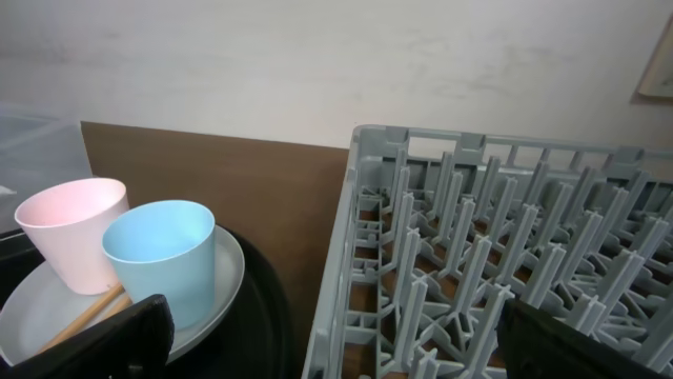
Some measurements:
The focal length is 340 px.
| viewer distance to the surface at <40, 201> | 28.8 centimeters |
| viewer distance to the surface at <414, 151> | 61.9 centimeters |
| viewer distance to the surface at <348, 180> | 30.3 centimeters |
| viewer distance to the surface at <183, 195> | 47.3 centimeters |
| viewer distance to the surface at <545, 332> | 7.4 centimeters |
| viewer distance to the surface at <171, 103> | 65.5 centimeters |
